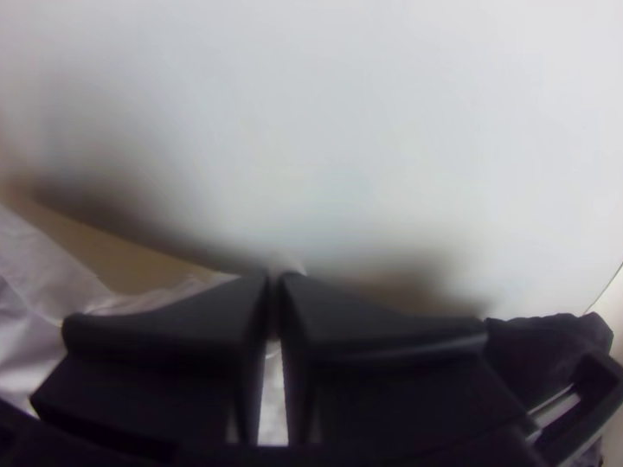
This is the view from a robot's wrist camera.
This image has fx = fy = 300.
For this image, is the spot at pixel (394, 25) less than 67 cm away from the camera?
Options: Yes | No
Yes
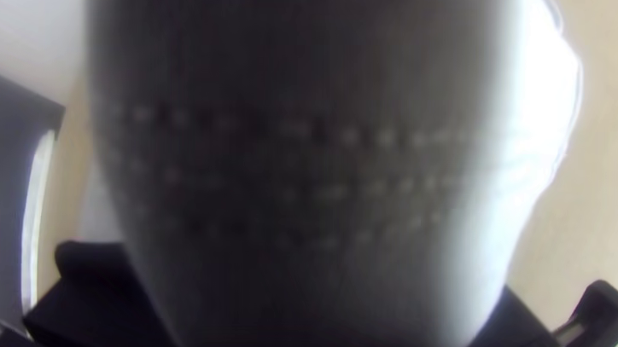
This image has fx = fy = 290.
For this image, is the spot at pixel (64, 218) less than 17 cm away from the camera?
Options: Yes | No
No
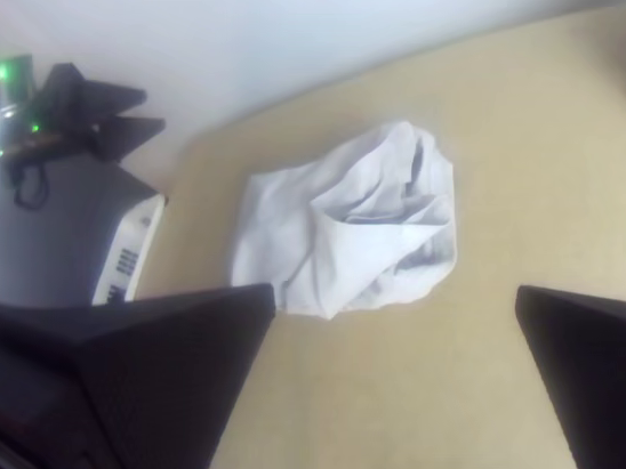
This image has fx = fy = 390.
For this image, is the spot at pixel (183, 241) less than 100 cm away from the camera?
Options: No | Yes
Yes
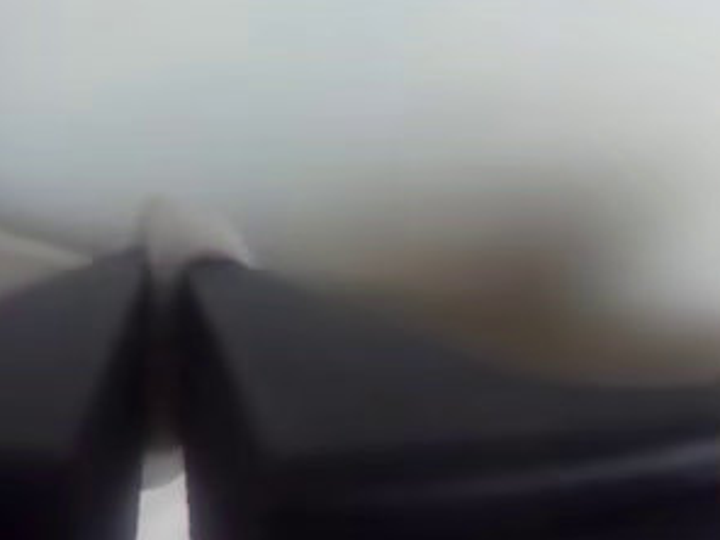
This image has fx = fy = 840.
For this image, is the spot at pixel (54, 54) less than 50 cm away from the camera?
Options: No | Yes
Yes
